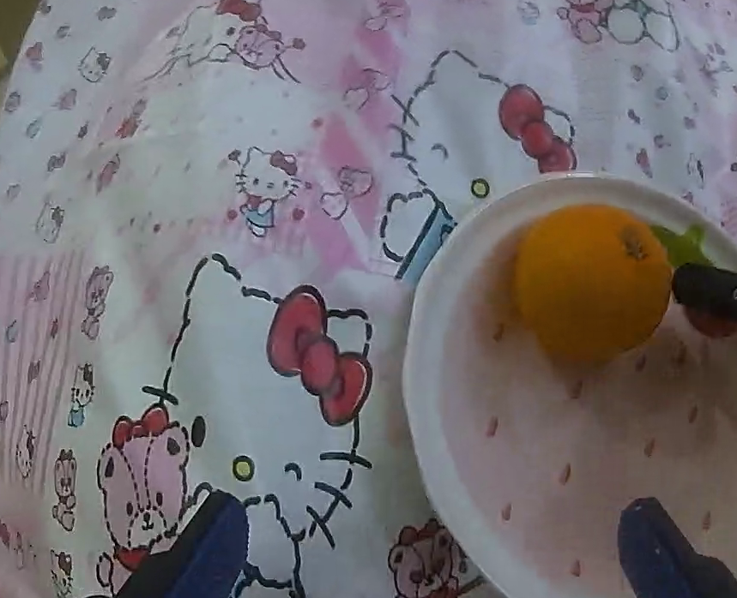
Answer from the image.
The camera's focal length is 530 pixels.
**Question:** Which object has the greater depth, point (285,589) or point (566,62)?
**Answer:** Point (566,62).

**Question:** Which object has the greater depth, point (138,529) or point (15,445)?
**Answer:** Point (15,445).

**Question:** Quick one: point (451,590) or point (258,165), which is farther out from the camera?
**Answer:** Point (258,165).

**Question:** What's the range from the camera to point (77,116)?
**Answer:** 0.225 m.

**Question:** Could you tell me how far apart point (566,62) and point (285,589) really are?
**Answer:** 0.291 m.

